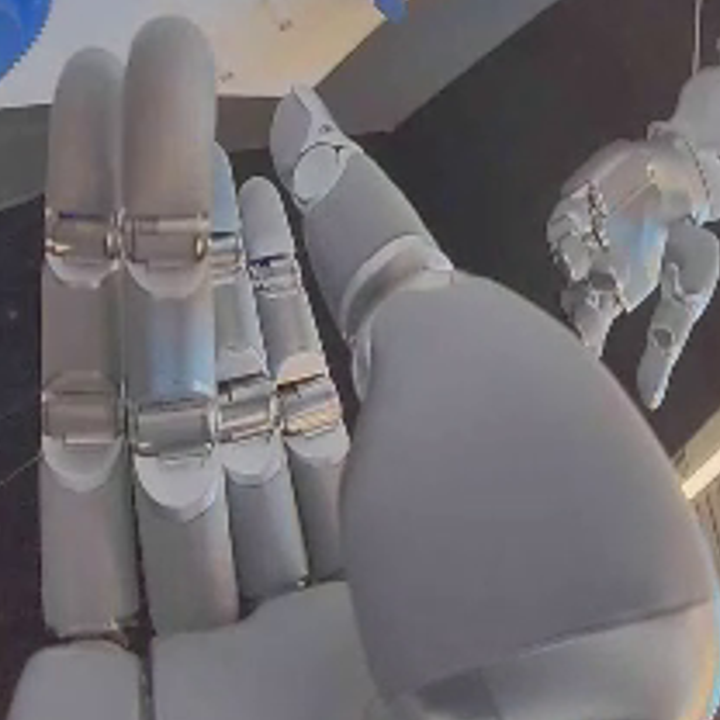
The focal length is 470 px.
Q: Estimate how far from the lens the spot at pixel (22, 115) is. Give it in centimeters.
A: 17.7
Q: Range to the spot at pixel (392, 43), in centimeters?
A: 39.8
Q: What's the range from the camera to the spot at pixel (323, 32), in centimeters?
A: 30.1
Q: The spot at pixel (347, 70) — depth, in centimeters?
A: 40.1
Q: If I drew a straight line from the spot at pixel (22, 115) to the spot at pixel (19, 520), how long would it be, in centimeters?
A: 61.9
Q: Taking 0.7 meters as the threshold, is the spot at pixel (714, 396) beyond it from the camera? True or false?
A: True
